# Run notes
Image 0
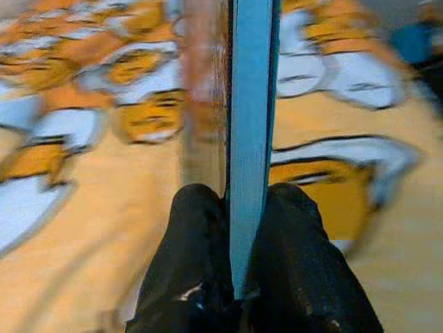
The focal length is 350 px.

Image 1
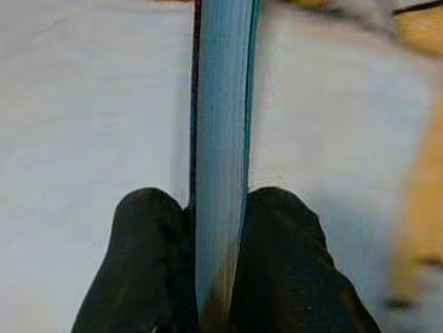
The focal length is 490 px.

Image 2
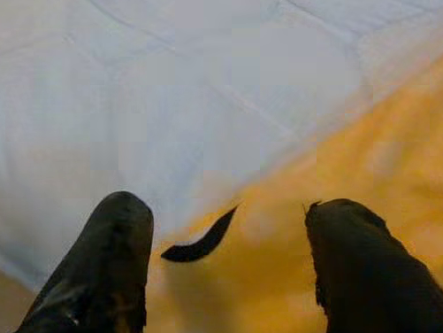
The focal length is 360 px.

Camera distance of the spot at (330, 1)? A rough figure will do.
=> 0.16 m
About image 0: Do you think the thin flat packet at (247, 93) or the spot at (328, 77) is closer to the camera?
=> the thin flat packet at (247, 93)
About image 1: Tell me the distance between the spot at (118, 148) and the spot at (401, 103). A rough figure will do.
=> 0.24 m
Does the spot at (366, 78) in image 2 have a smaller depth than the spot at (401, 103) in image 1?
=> yes
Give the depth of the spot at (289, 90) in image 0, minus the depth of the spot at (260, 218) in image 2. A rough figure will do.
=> 0.29 m
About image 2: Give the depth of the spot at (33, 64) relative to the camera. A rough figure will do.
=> 0.17 m
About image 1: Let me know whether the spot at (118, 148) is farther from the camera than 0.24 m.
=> yes
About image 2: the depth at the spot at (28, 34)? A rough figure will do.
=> 0.18 m
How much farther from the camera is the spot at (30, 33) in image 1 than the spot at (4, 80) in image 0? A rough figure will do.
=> 0.16 m
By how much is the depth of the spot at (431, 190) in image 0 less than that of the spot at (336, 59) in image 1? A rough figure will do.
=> 0.20 m
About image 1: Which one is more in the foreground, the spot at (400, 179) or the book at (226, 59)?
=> the book at (226, 59)
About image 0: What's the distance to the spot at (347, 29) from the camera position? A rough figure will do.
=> 0.54 m
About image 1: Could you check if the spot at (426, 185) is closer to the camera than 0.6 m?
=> yes
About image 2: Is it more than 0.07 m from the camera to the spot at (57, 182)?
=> yes
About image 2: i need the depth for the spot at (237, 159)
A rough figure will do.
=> 0.14 m
